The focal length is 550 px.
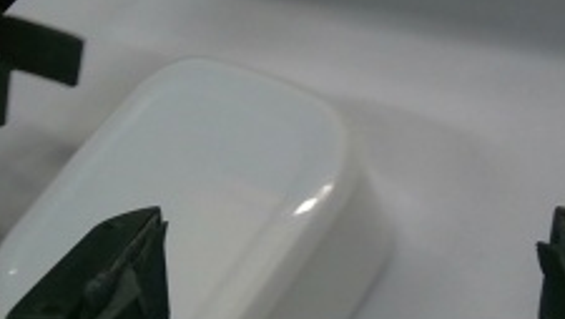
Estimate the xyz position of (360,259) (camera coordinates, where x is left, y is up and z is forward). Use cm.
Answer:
(-3.0, -3.9, 20.6)

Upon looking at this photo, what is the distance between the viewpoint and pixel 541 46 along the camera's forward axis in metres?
0.229

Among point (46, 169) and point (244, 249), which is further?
point (46, 169)

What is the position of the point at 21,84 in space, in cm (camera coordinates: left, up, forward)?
(19.0, 5.4, 41.3)

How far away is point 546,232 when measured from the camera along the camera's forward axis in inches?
7.25

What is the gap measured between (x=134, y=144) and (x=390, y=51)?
13.2 cm

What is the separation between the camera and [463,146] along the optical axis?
219mm

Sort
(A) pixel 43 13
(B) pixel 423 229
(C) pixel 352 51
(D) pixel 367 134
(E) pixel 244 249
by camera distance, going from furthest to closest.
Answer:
(A) pixel 43 13
(C) pixel 352 51
(D) pixel 367 134
(B) pixel 423 229
(E) pixel 244 249

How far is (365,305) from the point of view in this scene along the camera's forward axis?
200mm

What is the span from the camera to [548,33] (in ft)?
0.755

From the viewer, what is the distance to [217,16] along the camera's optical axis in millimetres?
350

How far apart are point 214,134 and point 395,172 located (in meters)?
0.081

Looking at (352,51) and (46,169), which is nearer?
(352,51)

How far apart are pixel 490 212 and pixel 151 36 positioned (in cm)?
25.8

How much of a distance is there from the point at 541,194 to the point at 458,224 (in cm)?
3.1

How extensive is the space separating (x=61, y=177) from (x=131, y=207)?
45 millimetres

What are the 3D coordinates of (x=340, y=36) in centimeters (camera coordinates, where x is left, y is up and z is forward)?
(-3.1, 6.3, 29.0)

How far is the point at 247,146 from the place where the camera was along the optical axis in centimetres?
17.8

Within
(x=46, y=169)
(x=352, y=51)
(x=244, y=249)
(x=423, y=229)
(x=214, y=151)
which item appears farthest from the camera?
(x=46, y=169)

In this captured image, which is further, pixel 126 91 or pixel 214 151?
pixel 126 91

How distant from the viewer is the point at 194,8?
1.204ft

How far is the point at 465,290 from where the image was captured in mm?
185

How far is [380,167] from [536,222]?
6.8 centimetres
